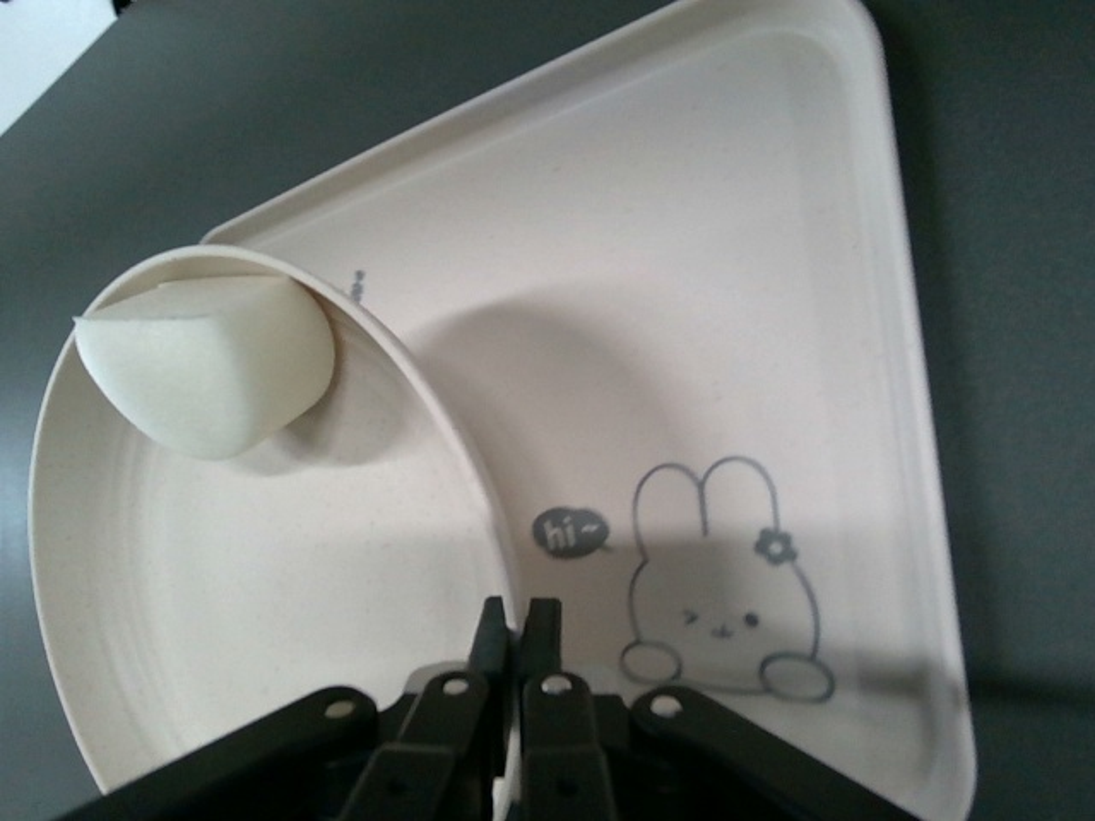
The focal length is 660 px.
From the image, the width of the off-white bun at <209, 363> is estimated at 6 cm.
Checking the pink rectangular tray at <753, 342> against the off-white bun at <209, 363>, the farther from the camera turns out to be the pink rectangular tray.
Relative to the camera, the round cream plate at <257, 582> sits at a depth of 20 cm.
